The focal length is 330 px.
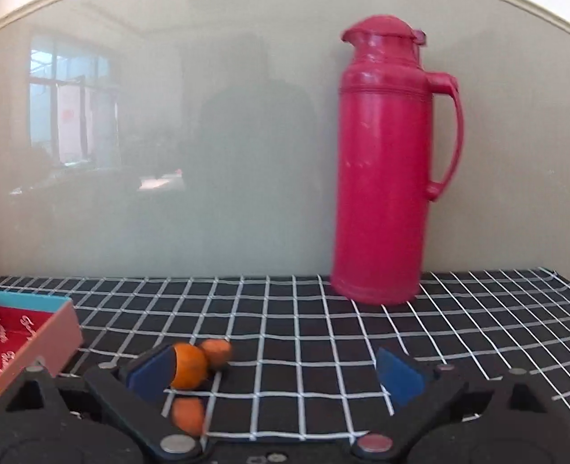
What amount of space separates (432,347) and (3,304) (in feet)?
1.670

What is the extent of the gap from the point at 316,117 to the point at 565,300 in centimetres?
49.0

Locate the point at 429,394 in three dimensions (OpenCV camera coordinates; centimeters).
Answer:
(3.6, 3.9, 7.0)

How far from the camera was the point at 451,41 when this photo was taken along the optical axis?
42.6 cm

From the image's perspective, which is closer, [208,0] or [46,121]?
[208,0]

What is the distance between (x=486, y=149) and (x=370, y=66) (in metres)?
0.267

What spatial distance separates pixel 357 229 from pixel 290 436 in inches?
10.39

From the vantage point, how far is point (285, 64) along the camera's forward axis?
444 millimetres

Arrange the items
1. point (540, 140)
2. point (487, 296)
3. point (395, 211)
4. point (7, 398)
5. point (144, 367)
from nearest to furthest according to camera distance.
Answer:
point (7, 398)
point (144, 367)
point (395, 211)
point (487, 296)
point (540, 140)

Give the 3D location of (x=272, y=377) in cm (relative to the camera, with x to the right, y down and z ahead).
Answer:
(-1.1, 12.9, 27.9)

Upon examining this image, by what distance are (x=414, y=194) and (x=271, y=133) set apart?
0.217m

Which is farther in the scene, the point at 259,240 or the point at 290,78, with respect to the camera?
the point at 259,240

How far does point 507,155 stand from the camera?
18.66 inches

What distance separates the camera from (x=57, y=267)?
51.7cm

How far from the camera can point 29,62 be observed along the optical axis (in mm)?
414

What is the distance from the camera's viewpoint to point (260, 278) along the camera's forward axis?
48.5cm

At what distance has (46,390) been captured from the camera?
2.44 inches

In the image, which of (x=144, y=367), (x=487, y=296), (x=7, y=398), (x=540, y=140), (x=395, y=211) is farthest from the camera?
(x=540, y=140)

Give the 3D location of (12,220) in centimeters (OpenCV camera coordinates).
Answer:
(-52.7, -4.1, 49.0)

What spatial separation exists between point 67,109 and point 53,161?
9.3 cm

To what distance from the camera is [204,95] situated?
45.4 centimetres

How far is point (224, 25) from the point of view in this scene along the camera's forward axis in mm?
425

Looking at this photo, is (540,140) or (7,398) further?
(540,140)
